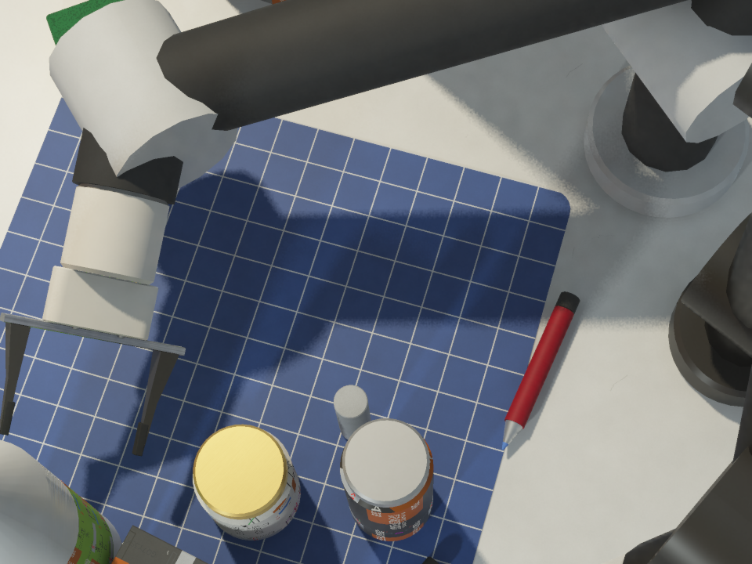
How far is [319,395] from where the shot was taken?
1171 millimetres

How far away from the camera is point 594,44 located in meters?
1.262

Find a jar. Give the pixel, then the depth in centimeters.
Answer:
(388, 479), 99.7 centimeters

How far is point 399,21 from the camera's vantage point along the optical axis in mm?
995

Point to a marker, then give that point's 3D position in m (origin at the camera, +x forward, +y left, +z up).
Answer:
(540, 366), at (1.155, -0.128, -0.066)

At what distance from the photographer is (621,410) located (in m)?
1.160

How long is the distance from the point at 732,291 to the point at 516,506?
25.1cm

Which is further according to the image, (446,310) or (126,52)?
(446,310)

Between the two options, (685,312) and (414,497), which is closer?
(414,497)

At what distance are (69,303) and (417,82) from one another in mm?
373

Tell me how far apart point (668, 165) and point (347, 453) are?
1.204 feet

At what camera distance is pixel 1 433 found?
1048mm

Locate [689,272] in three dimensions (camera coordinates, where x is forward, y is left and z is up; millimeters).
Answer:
(1194, -253, 8)

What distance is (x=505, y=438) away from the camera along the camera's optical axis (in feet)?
3.750

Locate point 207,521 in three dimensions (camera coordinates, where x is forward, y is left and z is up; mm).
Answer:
(1142, 129, -184)

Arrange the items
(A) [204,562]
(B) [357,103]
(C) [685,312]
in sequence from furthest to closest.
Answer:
(B) [357,103] > (C) [685,312] > (A) [204,562]

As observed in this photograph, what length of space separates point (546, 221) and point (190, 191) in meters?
0.295

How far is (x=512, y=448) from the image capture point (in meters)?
1.153

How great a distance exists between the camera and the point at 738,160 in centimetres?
118.6
